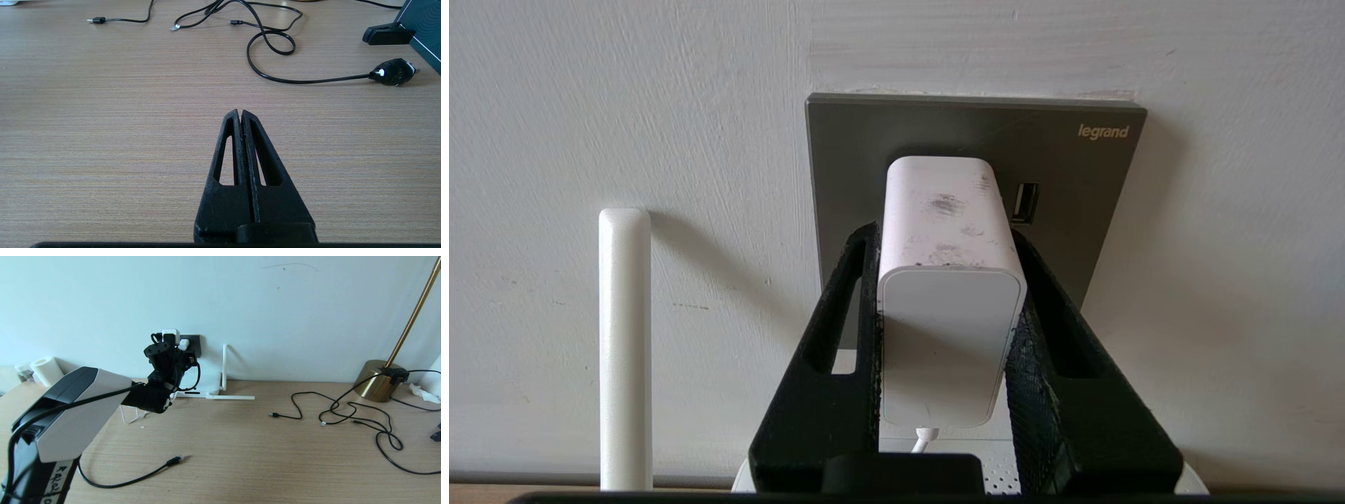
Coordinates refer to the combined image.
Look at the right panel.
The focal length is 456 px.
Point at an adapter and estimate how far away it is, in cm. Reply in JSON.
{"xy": [948, 279], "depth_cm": 9.2}
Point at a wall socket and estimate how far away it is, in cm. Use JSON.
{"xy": [1079, 183], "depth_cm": 12.6}
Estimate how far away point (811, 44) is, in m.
0.115
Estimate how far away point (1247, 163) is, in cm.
13.3
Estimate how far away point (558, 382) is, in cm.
18.9
